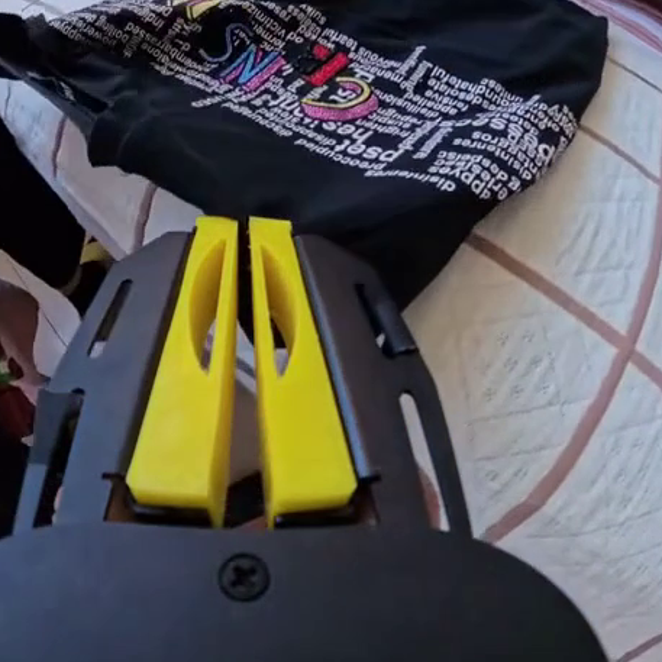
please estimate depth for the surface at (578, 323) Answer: The depth is 24.7 cm.
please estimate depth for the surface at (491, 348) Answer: The depth is 24.4 cm.
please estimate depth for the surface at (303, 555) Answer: The depth is 5.2 cm.
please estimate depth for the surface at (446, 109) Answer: The depth is 28.8 cm.
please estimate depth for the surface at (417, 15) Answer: The depth is 33.7 cm.
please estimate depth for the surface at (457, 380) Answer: The depth is 24.1 cm.
